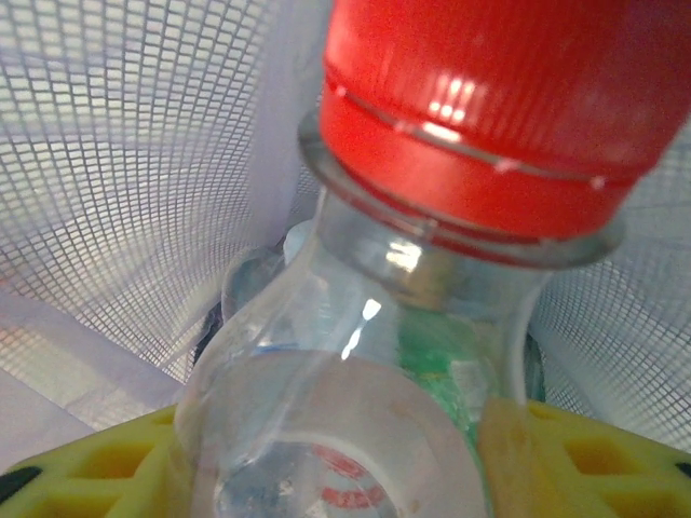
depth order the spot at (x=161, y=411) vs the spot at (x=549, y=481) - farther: spot at (x=161, y=411)
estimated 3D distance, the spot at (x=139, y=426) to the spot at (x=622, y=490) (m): 0.08
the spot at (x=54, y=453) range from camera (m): 0.07
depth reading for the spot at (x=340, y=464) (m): 0.07
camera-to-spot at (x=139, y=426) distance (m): 0.08
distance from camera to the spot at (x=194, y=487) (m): 0.06
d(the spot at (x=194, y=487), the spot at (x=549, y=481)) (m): 0.05
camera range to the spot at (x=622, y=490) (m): 0.06
